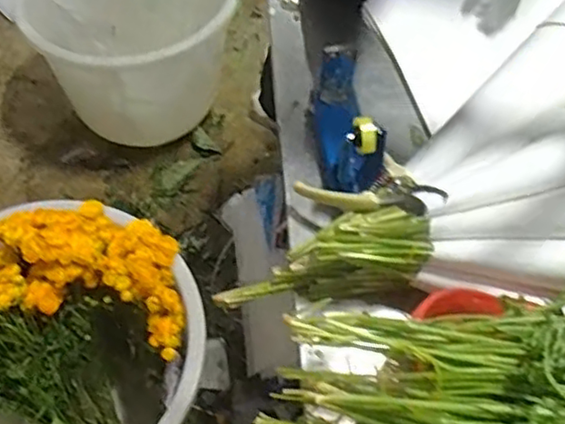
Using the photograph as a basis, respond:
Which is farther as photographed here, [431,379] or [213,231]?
[213,231]

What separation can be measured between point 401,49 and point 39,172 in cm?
125.3

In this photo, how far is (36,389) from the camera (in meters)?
1.165

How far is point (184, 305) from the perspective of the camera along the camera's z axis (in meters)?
1.120

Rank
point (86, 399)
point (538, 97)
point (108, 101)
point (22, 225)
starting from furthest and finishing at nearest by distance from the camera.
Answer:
point (108, 101) → point (86, 399) → point (22, 225) → point (538, 97)

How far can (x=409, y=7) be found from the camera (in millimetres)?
1038

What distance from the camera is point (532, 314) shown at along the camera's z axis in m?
0.627

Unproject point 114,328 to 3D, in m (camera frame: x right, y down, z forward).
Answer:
(-0.367, 0.255, 1.340)

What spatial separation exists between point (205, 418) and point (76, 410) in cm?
31.7

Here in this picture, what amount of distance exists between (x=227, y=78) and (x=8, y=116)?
78.6 cm

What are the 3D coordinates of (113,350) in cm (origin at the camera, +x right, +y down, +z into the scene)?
(-37.6, 30.8, 135.4)

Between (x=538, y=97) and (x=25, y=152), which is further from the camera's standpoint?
(x=25, y=152)

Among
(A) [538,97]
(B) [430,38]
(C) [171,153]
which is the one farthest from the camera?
(C) [171,153]

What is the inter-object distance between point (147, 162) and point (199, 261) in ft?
1.264

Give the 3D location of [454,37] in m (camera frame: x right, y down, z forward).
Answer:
(0.253, -0.261, 1.013)

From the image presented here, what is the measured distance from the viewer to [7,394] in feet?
3.979

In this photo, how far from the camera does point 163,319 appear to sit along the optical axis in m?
1.132

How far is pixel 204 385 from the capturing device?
4.854 feet

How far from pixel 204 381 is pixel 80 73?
0.851m

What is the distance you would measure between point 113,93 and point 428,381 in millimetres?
1278

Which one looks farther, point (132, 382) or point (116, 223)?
point (132, 382)

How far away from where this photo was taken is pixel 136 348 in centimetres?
139.5

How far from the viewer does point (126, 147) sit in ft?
6.177
